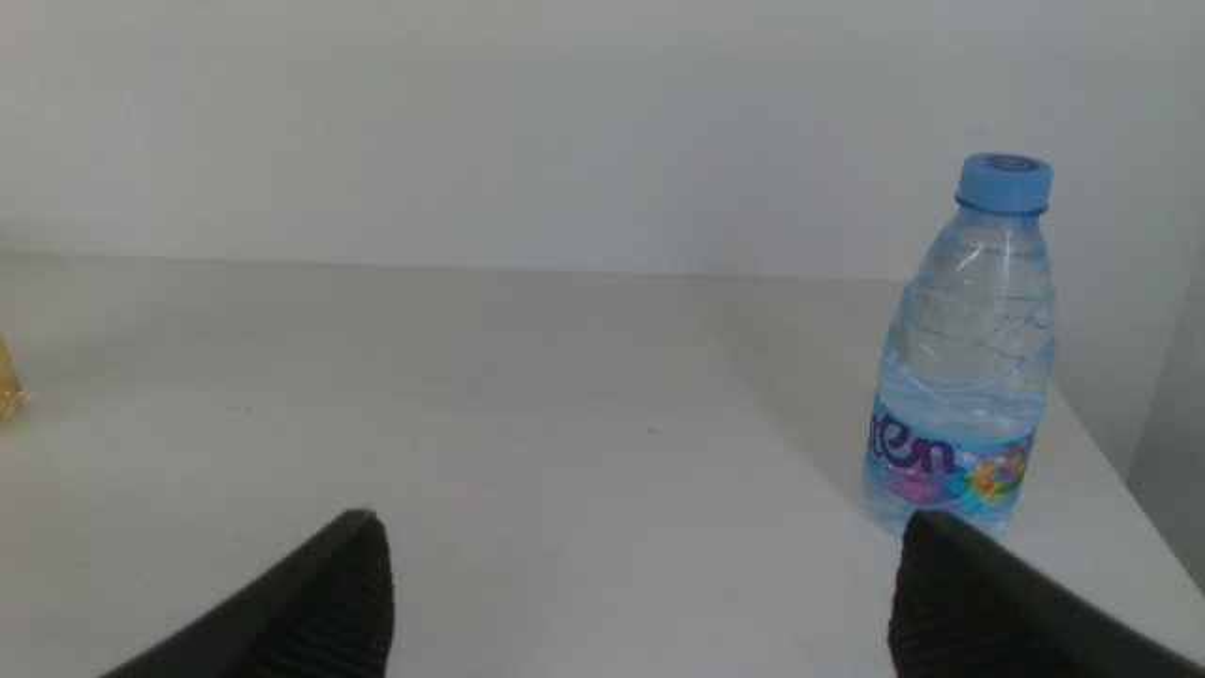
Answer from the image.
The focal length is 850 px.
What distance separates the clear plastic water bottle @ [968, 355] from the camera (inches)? 12.9 inches
